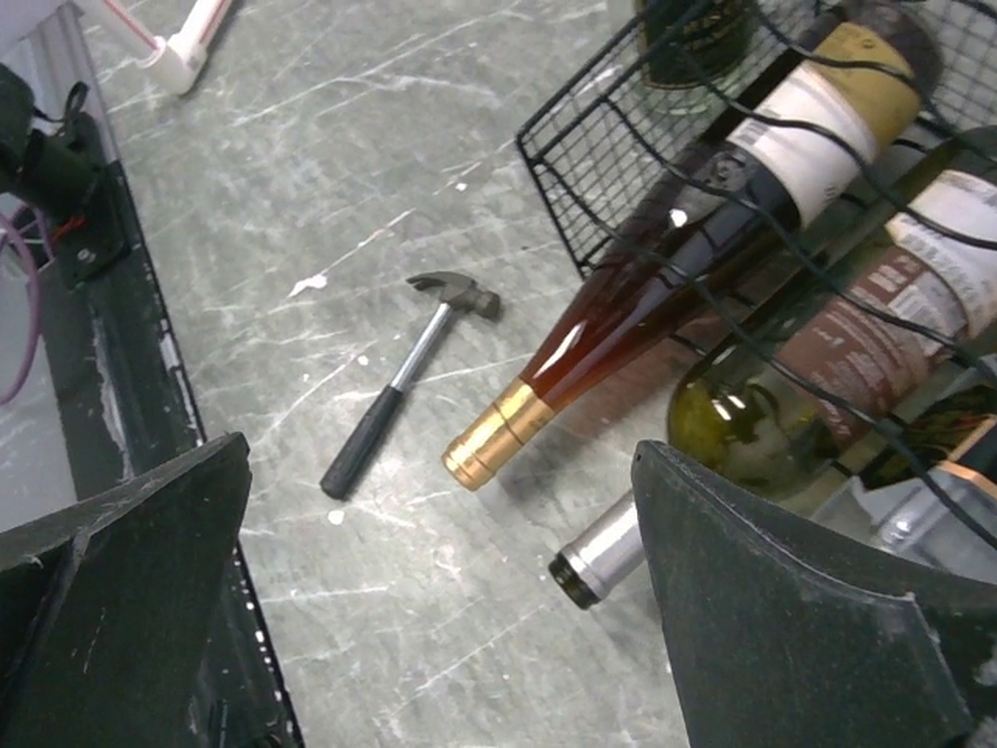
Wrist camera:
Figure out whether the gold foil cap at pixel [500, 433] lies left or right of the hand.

Right.

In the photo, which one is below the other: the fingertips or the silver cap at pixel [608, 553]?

The silver cap at pixel [608, 553].

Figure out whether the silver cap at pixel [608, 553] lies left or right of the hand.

Right.

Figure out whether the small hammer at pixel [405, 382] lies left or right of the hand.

Left.

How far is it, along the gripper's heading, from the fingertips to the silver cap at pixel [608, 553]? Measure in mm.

About 52 mm.

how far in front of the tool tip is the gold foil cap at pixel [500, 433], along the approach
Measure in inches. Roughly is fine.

About 5 in.

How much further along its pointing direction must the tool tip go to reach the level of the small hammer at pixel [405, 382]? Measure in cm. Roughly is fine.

About 20 cm.

